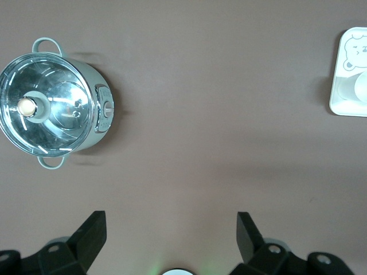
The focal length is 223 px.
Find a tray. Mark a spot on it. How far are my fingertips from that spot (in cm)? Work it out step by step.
Where the fingertips would meet: pixel (171, 224), depth ≈ 16.4 cm
Tray: pixel (334, 106), depth ≈ 58.7 cm
Ahead = object depth − fingertip depth = 58.7 − 16.4 = 42.3 cm
Right of the fingertips ≈ 40.8 cm
Down from the fingertips ≈ -15.2 cm
Straight-line distance = √(ahead² + right² + down²) = √(42.3² + 40.8² + (-15.2)²) = 60.7 cm
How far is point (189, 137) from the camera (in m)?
0.636
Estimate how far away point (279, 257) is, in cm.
10.0
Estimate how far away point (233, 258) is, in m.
0.686
